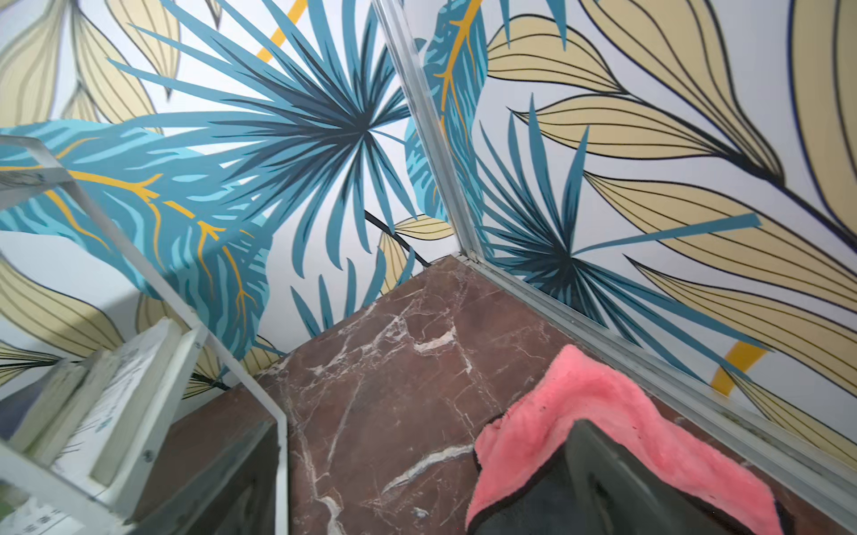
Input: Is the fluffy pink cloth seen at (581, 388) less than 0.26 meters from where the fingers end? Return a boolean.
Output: true
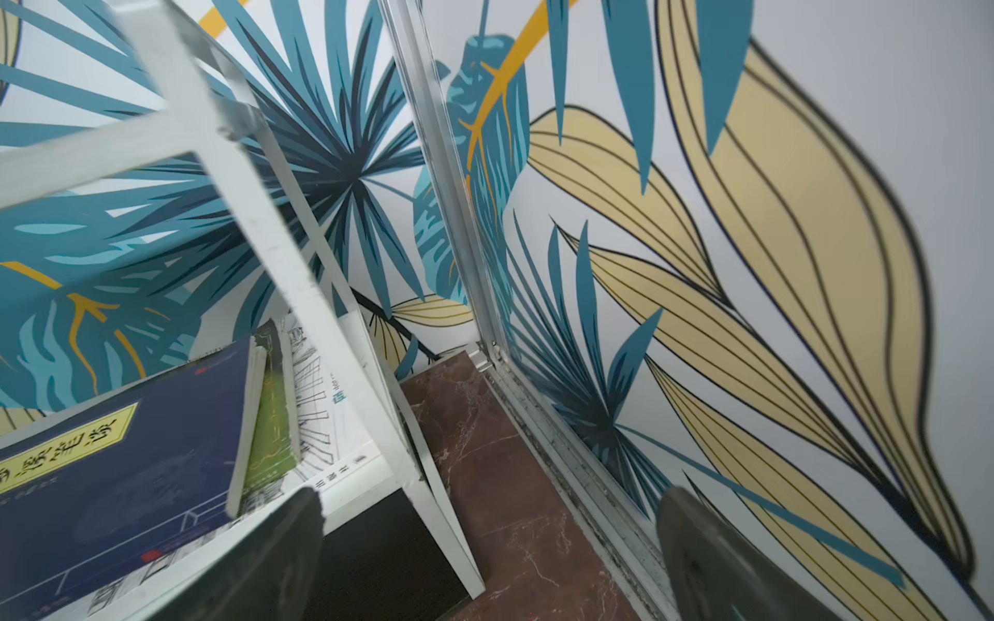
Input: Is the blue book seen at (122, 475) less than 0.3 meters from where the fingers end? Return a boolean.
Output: true
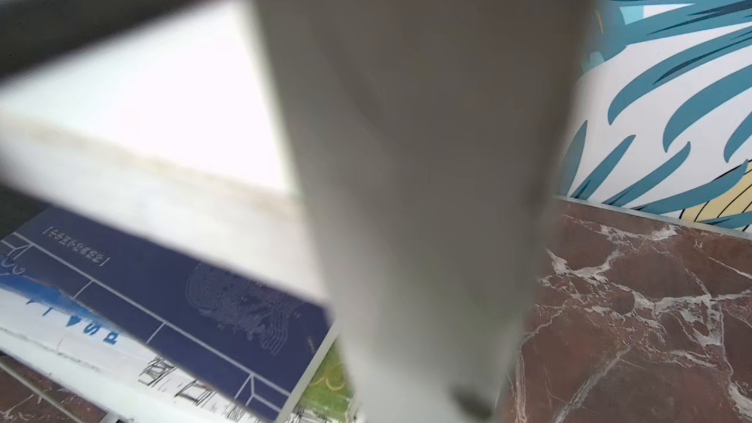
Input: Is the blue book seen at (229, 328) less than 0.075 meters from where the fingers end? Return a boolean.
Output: false
